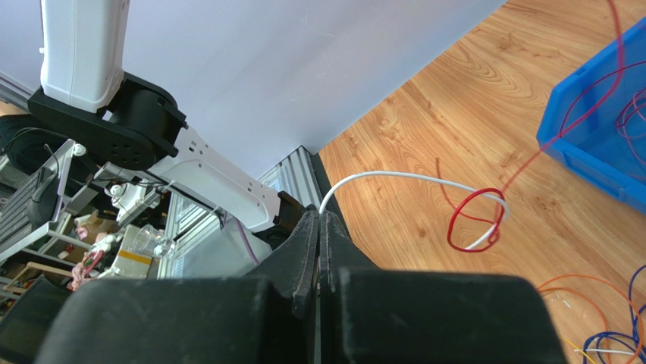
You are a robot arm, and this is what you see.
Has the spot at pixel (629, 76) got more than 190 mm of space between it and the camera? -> Yes
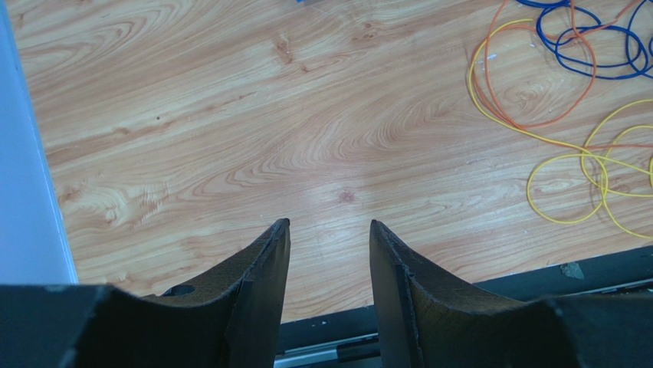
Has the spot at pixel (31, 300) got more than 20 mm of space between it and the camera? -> Yes
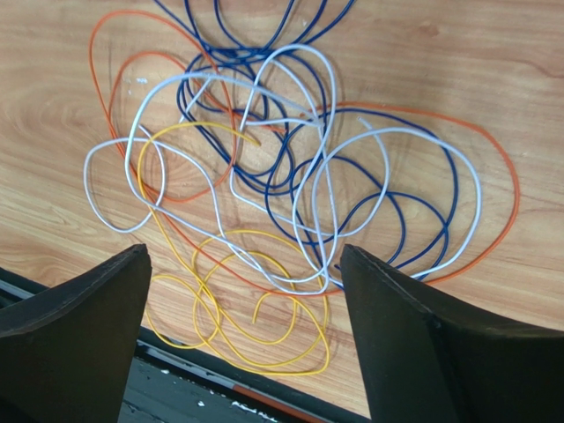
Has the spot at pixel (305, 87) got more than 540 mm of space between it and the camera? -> No
